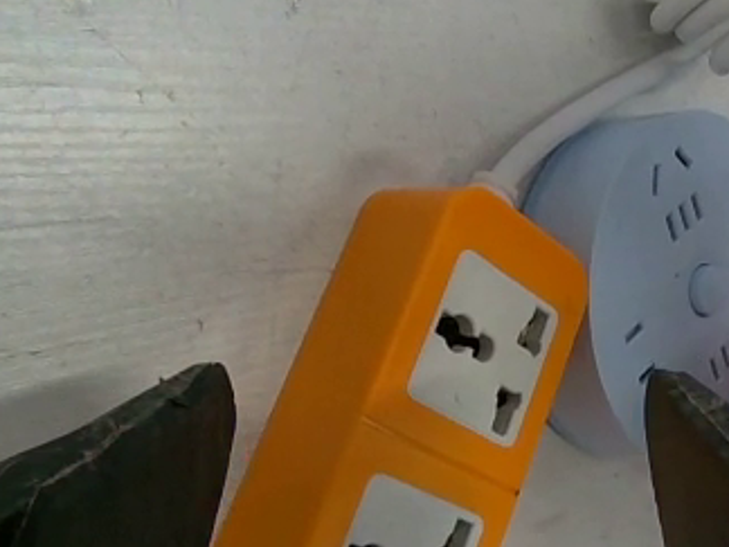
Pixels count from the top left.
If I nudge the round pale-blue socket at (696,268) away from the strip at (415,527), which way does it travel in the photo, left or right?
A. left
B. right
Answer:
B. right
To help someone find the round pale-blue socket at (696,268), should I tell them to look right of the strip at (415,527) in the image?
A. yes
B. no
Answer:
A. yes
